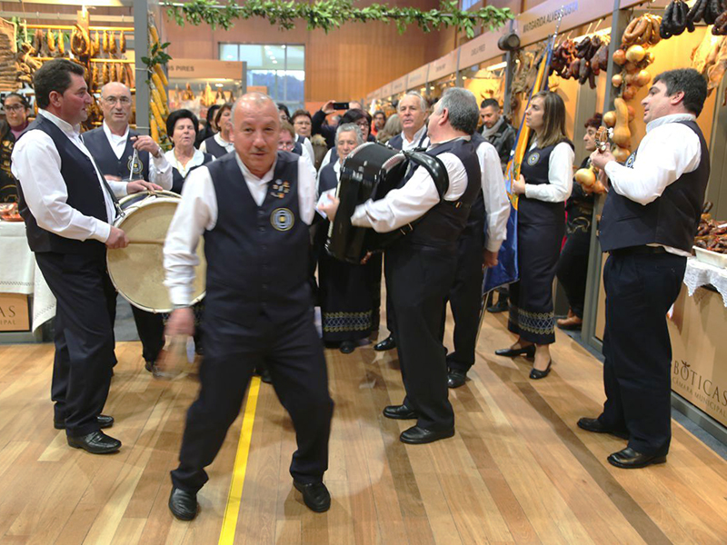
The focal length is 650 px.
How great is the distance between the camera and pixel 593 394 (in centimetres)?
397

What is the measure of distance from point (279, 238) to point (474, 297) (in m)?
1.92

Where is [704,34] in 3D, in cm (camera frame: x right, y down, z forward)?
(237, -165, 450)

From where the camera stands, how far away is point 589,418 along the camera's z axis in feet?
11.6

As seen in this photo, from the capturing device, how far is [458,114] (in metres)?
3.08

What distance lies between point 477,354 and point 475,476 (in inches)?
69.8

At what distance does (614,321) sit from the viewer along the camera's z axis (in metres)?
3.05

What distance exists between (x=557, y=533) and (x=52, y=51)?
6.31 metres

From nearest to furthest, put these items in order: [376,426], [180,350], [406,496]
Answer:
[180,350] < [406,496] < [376,426]

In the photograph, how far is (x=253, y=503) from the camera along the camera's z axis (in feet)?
8.87

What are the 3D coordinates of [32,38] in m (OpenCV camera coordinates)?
(-3.69, -2.60, 7.20)

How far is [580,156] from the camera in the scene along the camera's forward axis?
623 centimetres

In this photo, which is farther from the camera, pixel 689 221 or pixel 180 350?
pixel 689 221

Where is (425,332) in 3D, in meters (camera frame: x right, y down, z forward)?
(0.30, 0.29, 3.13)

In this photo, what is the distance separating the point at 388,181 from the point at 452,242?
43 cm

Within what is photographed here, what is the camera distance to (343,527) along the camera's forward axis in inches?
100

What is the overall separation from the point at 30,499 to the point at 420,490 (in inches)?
64.7

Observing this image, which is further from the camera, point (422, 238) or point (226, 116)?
point (226, 116)

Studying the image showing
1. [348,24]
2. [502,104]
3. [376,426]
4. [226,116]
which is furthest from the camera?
[348,24]

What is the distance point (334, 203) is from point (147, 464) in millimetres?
1492

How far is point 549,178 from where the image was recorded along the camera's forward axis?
4074 mm

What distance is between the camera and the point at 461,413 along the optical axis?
12.0 feet
